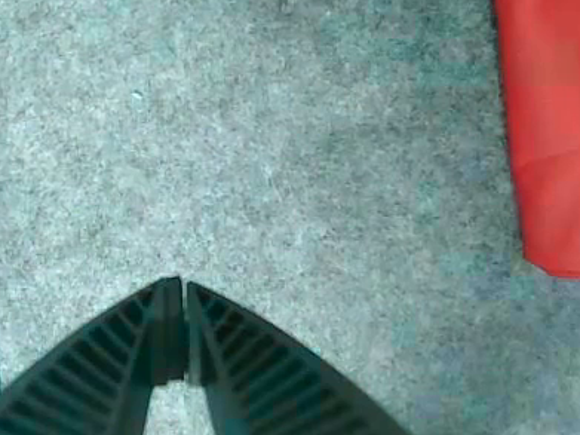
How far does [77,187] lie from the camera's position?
187 millimetres

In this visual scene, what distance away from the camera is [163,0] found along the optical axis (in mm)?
171

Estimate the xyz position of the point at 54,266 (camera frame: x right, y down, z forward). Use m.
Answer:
(-0.069, 0.015, 0.194)

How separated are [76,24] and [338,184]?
0.084 m

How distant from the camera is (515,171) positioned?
19.7cm

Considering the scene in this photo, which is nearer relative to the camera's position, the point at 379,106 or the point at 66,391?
the point at 66,391

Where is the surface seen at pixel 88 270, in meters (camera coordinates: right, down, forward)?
(-0.059, 0.016, 0.195)

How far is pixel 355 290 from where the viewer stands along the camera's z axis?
0.666ft

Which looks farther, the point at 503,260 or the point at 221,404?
the point at 503,260

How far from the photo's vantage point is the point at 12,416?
90 millimetres

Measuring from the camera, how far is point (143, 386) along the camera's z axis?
110 mm

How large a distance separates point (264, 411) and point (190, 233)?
10.4 cm

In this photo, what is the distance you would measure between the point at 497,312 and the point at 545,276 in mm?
17

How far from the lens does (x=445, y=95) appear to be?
0.187 metres

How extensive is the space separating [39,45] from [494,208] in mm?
135

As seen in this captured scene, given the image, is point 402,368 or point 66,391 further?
point 402,368

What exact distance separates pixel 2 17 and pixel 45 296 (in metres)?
0.081

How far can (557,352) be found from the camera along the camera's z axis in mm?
219

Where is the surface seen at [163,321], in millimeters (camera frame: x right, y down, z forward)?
(-22, 18, 118)

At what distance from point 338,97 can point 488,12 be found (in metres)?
0.046

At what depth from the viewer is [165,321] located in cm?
11.8
